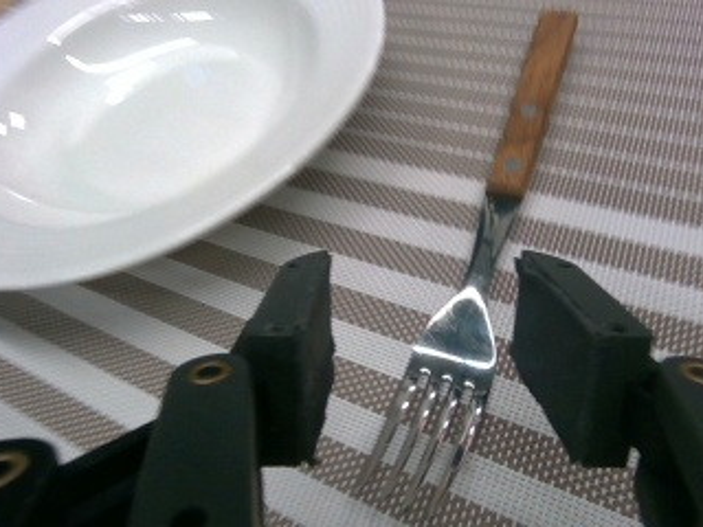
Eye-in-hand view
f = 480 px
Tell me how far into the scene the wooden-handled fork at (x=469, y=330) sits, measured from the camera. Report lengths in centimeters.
approx. 14.2 centimeters

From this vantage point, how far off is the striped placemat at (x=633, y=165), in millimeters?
approx. 160 millimeters

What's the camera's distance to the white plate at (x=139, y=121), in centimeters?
approx. 22.8 centimeters

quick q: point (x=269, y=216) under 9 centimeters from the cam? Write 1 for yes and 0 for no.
0

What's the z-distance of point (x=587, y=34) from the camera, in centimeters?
approx. 20.2 centimeters

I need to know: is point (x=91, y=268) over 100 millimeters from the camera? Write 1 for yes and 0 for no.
1

